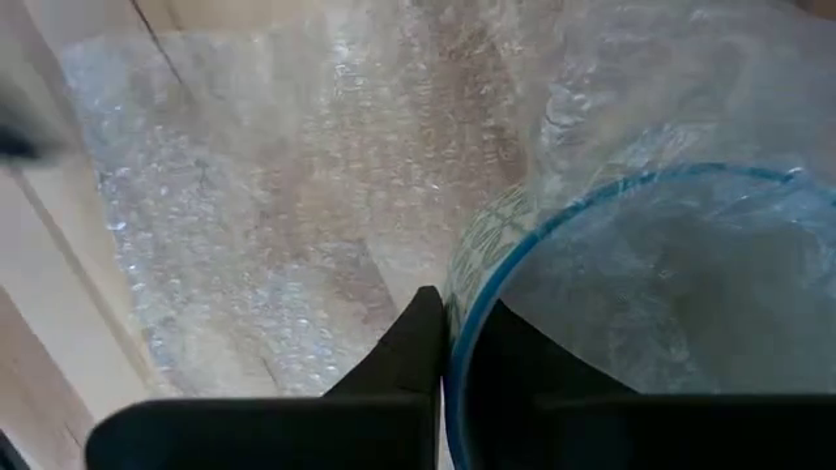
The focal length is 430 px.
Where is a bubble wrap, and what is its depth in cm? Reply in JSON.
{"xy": [301, 171], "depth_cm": 19.5}
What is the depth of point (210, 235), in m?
0.202
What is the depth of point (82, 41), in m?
0.187
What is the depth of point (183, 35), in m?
0.185
